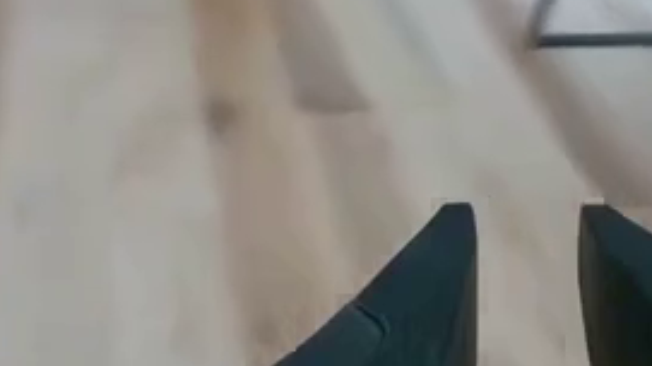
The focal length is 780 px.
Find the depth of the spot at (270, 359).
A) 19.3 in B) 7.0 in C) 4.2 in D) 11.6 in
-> D
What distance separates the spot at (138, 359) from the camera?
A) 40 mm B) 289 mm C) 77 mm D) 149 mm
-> B
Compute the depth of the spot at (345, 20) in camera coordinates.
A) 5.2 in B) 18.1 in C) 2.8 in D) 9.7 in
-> B
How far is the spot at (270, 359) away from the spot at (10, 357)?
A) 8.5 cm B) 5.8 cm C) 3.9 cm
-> A
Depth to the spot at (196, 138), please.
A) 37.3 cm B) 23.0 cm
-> A
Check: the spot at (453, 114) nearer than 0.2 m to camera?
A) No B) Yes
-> A
